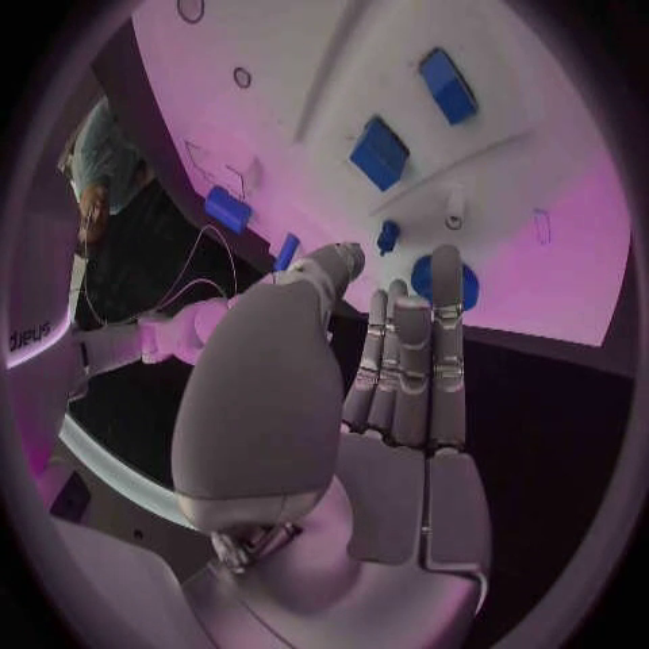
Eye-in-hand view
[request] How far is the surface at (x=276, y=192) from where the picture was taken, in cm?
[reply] 16.1 centimetres
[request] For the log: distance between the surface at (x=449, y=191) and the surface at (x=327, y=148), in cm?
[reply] 7.4 centimetres
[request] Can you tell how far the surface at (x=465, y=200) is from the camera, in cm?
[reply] 7.5 centimetres
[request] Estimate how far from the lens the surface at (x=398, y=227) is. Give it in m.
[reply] 0.127 metres
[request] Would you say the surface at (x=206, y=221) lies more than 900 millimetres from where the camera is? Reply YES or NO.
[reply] NO
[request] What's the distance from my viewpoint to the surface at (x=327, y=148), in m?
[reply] 0.092 metres
